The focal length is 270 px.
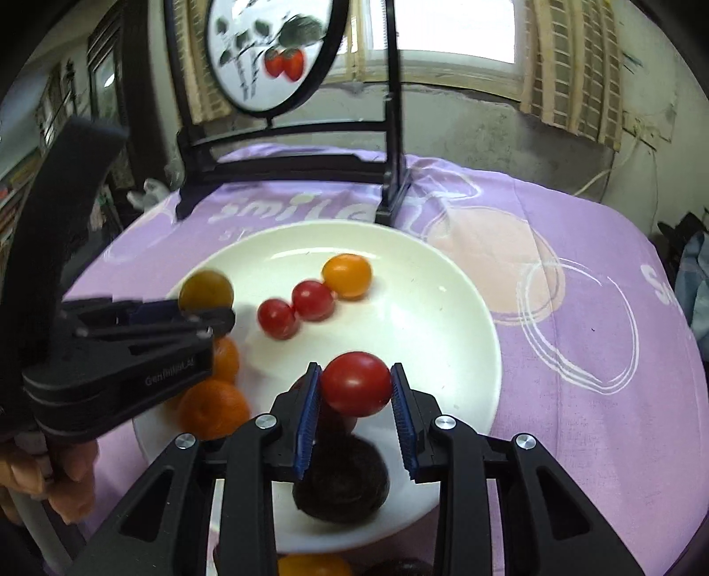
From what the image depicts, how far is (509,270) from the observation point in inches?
8.81

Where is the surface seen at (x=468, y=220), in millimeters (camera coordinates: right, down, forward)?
(125, -90, 276)

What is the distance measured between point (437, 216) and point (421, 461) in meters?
0.28

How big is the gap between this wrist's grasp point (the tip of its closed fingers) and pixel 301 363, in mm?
66

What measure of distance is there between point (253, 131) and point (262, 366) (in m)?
0.32

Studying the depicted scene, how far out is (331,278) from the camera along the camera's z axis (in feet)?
0.66

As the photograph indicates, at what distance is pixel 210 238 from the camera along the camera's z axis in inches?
11.84

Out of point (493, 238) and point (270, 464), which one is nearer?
point (270, 464)

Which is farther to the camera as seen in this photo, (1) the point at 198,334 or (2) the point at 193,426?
(2) the point at 193,426

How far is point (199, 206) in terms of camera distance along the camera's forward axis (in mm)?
390

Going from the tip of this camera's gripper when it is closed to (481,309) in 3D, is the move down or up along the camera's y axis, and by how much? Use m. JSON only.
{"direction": "up", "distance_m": 0.032}

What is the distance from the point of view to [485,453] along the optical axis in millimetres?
65

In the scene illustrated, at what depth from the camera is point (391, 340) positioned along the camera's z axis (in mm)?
191

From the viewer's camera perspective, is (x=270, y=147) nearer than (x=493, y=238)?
No

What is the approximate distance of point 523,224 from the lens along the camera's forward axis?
0.854 feet

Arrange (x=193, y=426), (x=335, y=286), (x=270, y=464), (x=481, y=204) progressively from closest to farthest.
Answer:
(x=270, y=464) → (x=193, y=426) → (x=335, y=286) → (x=481, y=204)

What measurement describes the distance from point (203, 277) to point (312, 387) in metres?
0.12

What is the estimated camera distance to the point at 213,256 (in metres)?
0.23

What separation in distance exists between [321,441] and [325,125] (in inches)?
12.71

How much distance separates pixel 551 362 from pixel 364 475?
0.16m

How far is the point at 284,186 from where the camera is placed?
0.38 meters

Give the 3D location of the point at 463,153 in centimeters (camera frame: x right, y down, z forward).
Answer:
(36.4, -50.4, 77.2)

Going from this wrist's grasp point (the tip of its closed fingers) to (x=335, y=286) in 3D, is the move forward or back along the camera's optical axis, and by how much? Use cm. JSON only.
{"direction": "forward", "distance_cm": 7.3}

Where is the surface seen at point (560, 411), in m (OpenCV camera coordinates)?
(0.140, 0.075, 0.137)

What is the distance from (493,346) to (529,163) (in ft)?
2.92

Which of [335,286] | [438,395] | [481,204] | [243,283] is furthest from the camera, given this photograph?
[481,204]

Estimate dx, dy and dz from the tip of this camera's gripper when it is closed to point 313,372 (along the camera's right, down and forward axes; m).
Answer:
(-0.019, -0.007, -0.019)
